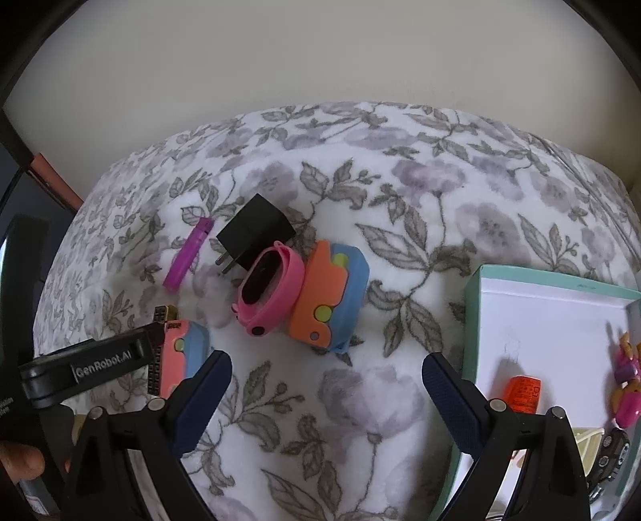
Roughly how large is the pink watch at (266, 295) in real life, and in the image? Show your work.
Real size ≈ 6.0 cm
Endpoints: (246, 330), (293, 250)
Apparent size = √((293 − 246)² + (330 − 250)²) = 93 px
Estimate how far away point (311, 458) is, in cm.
13.0
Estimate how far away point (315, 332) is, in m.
0.145
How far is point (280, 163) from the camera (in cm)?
23.5
